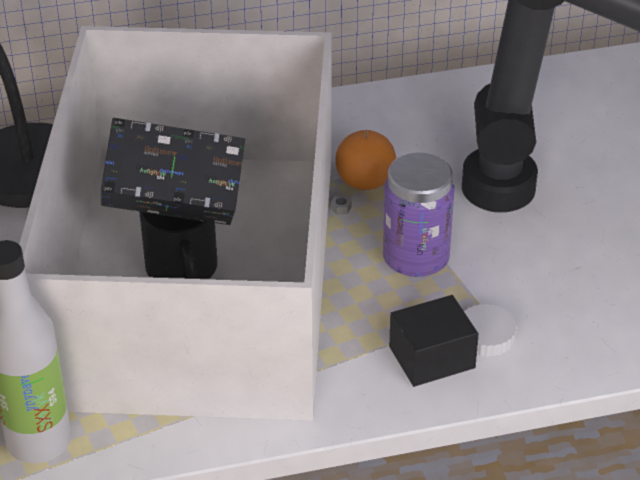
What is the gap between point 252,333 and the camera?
54.66 inches

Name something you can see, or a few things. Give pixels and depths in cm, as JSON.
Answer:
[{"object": "bottle", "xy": [28, 368], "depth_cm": 134.4}, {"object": "nut", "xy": [341, 204], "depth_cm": 168.7}]

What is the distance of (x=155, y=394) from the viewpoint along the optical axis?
4.753ft

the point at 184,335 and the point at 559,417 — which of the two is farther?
the point at 559,417

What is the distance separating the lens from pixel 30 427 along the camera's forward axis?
4.569 feet

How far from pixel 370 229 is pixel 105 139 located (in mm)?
313

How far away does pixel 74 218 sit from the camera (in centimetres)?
160.2

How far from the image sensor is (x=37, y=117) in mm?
1955

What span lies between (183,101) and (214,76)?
4.9cm

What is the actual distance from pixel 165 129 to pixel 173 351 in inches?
8.91

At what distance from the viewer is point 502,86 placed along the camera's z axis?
1587 millimetres

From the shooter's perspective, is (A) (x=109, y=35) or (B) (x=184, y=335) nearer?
(B) (x=184, y=335)

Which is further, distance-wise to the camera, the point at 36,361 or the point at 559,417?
the point at 559,417

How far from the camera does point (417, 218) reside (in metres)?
1.543

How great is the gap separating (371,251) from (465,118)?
0.250 metres

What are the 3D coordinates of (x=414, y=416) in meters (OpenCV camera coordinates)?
(0.088, 0.164, 1.466)

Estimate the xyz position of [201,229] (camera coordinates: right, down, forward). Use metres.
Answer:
(-0.116, -0.010, 1.548)

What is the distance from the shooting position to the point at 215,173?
1.501 metres
